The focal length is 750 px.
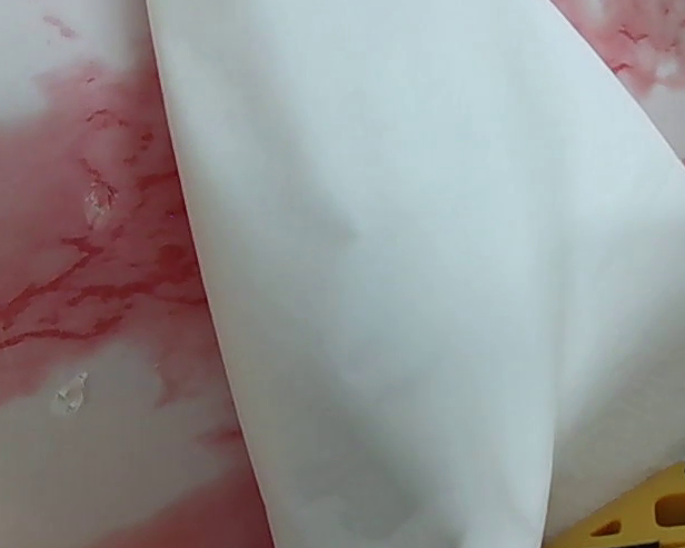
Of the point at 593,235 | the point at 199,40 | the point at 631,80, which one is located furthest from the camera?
the point at 631,80

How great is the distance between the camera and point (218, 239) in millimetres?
77

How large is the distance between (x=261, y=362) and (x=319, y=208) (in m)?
0.018

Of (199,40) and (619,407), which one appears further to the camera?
(619,407)

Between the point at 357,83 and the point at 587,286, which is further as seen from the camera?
the point at 587,286

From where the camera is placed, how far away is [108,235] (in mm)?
80

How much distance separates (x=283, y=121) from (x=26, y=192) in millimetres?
29

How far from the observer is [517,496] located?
0.330 feet

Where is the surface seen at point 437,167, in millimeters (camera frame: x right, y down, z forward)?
(10, -12, 82)

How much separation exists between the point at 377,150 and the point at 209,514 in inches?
1.95

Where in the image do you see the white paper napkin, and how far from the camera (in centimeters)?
(395, 188), 8.0 centimeters

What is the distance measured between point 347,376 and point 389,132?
0.088ft

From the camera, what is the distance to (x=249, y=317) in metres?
0.079

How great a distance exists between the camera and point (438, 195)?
8.2 cm

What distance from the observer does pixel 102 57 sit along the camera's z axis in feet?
0.253

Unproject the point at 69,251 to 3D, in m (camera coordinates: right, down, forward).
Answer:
(-0.030, -0.002, 0.078)

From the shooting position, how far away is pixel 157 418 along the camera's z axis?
0.281ft

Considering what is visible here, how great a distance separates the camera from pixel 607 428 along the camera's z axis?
126mm
